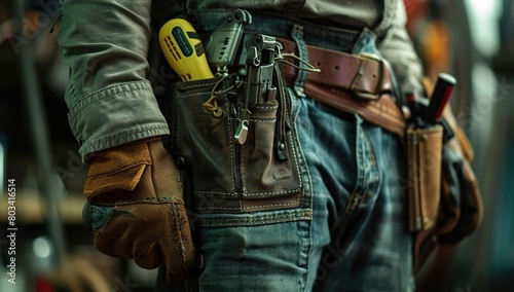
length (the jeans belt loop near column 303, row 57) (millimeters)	91
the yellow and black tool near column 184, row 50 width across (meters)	0.047
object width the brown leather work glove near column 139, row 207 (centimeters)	11.5
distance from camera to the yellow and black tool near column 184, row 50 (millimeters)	1335
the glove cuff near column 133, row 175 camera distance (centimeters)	125.3
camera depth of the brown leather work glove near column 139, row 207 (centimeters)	126.0
